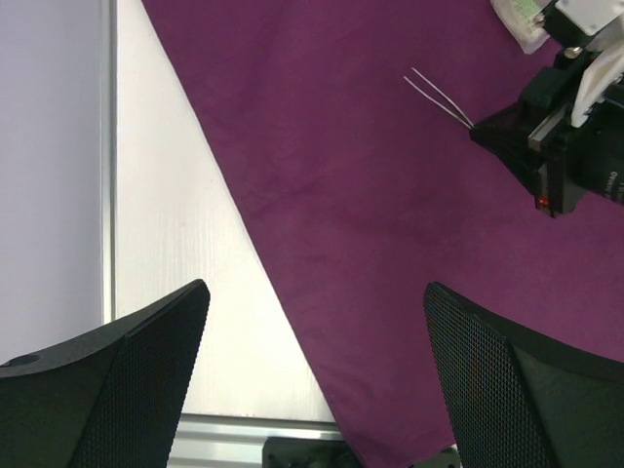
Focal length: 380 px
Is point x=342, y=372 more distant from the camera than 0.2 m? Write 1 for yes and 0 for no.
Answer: 1
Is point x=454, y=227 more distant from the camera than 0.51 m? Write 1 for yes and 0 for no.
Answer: 0
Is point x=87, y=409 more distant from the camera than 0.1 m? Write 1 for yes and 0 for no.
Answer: 0
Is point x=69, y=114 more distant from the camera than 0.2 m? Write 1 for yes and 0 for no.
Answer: 1
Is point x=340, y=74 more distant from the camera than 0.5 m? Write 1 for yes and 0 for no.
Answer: 0
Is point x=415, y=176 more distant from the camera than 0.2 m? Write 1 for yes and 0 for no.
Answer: 1
